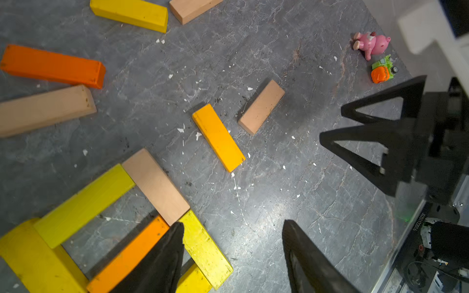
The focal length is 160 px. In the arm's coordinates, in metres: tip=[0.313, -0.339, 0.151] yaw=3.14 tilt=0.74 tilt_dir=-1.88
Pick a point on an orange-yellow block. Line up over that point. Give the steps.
Orange-yellow block: at (77, 73)
Spot straight below the gripper: (207, 203)
Offset right in the picture ≈ -0.159 m
Offset up in the picture ≈ 0.144 m
Picture right, in the arm's axes = (cos(yaw), sin(yaw)) = (cos(3.14), sin(3.14)) = (-1.000, 0.002)
Picture up, in the arm's axes = (-sin(yaw), cos(yaw)) = (-0.002, -1.000)
Move = offset right · picture right + offset up · picture up = -0.159 · (-1.000, 0.002) + 0.144 · (-0.002, -1.000) = (0.159, -0.144) m
New position = tip + move = (0.313, -0.339) + (0.159, -0.144) = (0.472, -0.483) m
Distance to move = √(0.159² + (-0.144)²) = 0.215 m
Lined up to begin with (within 0.02 m)? 0.215 ≥ 0.02, so no
